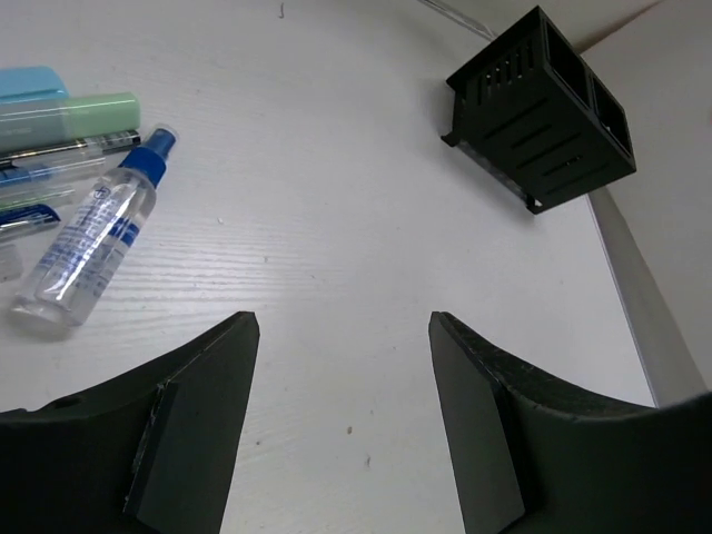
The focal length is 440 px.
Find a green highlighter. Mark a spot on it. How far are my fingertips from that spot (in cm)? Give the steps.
Where the fingertips would meet: pixel (342, 320), depth ≈ 14.9 cm
Green highlighter: pixel (52, 121), depth ≈ 23.7 cm
Ahead = object depth - fingertip depth = 23.7 - 14.9 = 8.8 cm
Right of the fingertips ≈ -16.3 cm
Down from the fingertips ≈ -10.0 cm
Distance = √(ahead² + right² + down²) = √(8.8² + (-16.3)² + (-10.0)²) = 21.1 cm
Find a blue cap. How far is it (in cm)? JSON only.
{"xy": [147, 158], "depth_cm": 25.5}
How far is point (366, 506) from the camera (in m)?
0.302
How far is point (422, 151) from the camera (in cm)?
46.9
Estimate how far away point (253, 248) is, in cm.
30.8
